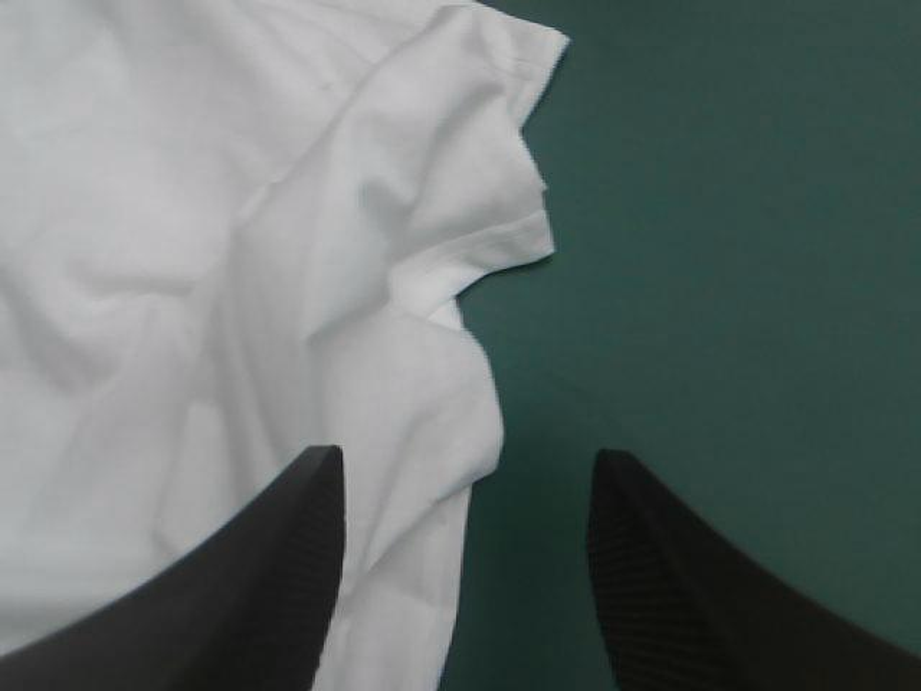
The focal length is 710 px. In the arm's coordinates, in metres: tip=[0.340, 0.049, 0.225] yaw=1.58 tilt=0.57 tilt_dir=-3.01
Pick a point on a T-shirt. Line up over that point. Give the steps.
T-shirt: at (295, 317)
Spot straight below the gripper: (489, 477)
Offset right in the picture ≈ -0.059 m
Offset up in the picture ≈ 0.049 m
Picture right, in the arm's axes = (cos(yaw), sin(yaw)) = (cos(1.58), sin(1.58)) = (-0.009, 1.000)
Picture up, in the arm's axes = (-sin(yaw), cos(yaw)) = (-1.000, -0.009)
Move = offset right · picture right + offset up · picture up = -0.059 · (-0.009, 1.000) + 0.049 · (-1.000, -0.009) = (-0.048, -0.059) m
Target = tip + move = (0.340, 0.049) + (-0.048, -0.059) = (0.292, -0.010) m
Length of the move = √((-0.048)² + (-0.059)²) = 0.076 m
Lined up before the move (within 0.02 m)? 0.076 ≥ 0.02, so no
